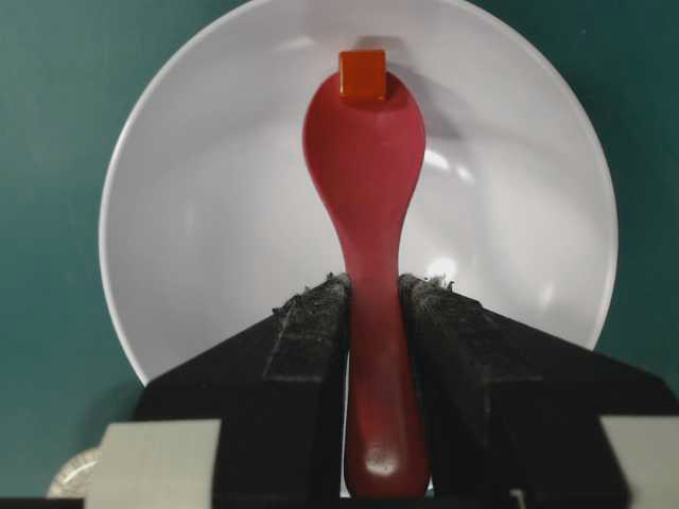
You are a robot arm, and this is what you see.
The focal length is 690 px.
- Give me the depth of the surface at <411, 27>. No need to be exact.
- 21cm
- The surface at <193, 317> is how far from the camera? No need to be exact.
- 23cm
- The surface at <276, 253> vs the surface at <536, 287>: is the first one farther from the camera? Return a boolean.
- true
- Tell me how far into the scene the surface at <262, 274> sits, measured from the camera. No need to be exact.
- 26cm
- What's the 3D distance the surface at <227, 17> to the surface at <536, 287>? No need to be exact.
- 13cm
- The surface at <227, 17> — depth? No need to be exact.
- 21cm
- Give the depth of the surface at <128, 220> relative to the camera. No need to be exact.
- 22cm
